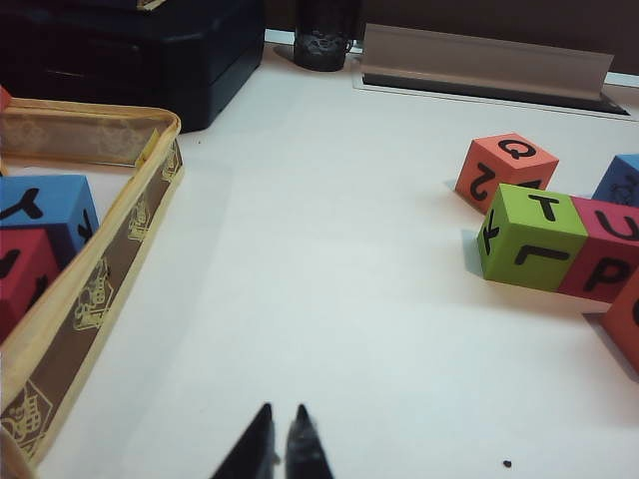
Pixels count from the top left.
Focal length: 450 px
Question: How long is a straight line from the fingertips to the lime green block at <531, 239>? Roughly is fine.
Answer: 25cm

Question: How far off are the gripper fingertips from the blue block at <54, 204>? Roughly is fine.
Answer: 21cm

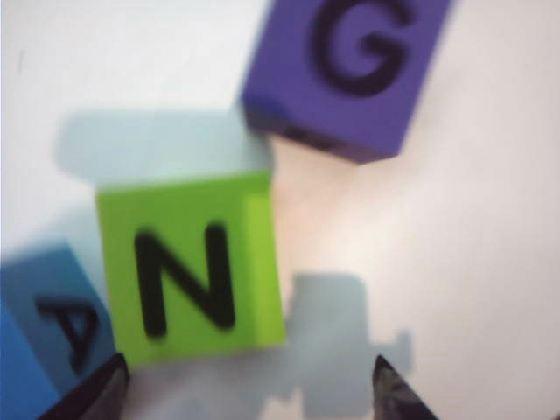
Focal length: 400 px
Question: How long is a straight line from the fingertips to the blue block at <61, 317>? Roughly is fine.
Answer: 8cm

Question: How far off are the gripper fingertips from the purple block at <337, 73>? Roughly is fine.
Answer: 8cm

